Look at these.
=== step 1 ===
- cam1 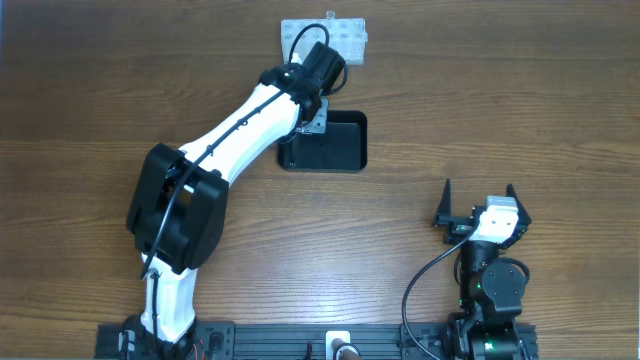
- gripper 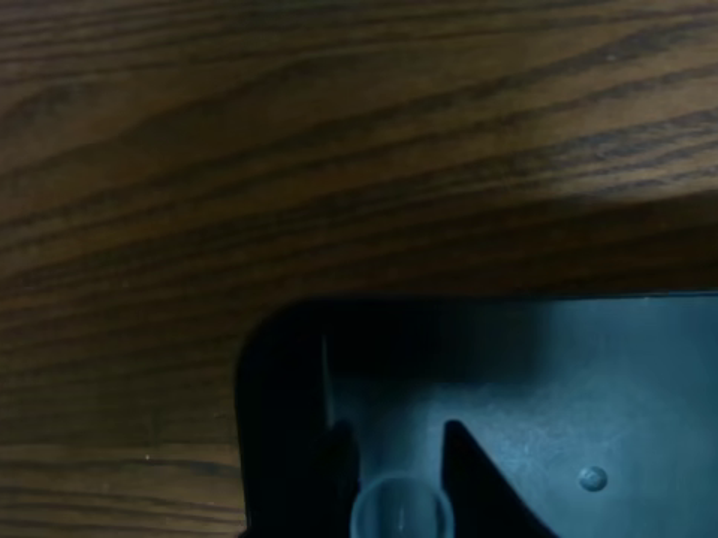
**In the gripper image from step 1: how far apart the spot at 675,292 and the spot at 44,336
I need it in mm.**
206 millimeters

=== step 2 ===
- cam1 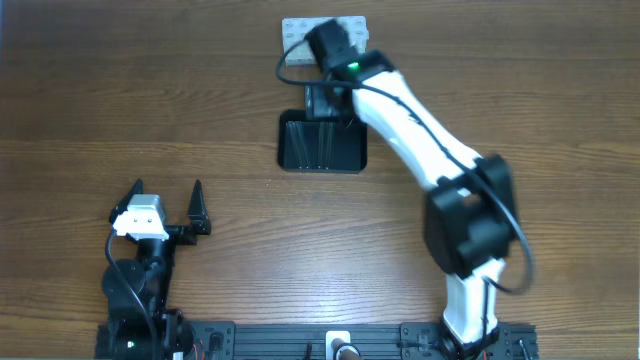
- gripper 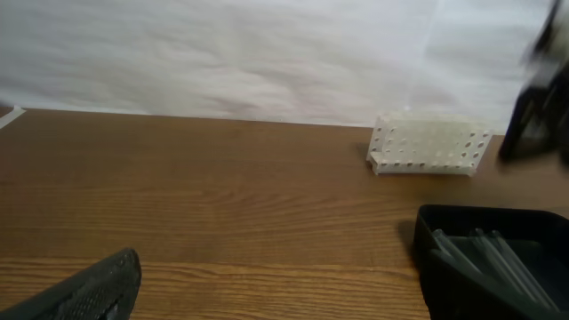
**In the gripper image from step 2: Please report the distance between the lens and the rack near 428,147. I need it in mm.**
458 millimeters

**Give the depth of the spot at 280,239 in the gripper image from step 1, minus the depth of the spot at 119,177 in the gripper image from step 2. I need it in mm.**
-265 millimeters

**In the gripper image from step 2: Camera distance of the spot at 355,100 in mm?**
613 millimeters

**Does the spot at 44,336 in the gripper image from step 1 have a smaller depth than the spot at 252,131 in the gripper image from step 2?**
yes

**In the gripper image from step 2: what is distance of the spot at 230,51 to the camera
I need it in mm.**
559 millimeters

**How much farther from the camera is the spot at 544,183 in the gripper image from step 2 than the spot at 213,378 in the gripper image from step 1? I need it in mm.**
324 millimeters

